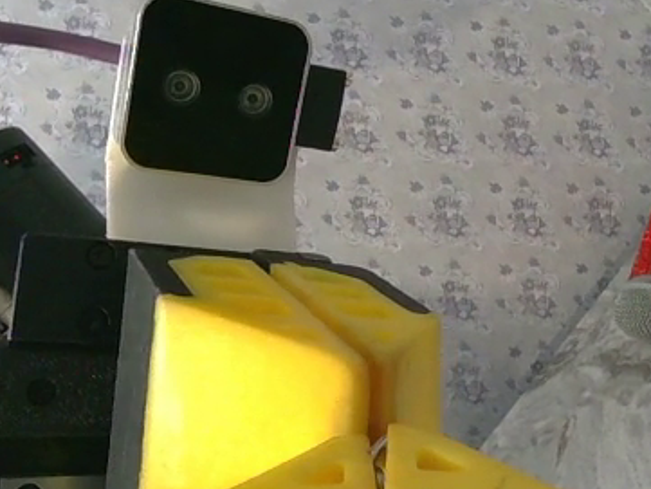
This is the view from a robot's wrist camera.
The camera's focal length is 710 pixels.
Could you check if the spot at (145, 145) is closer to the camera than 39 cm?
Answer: yes
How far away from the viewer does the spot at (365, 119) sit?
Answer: 72.3 cm
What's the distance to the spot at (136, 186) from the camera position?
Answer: 17.2 cm
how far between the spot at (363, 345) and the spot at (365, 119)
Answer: 63.4 cm
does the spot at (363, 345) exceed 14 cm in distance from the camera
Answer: no
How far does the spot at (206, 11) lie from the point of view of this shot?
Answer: 16.4 cm
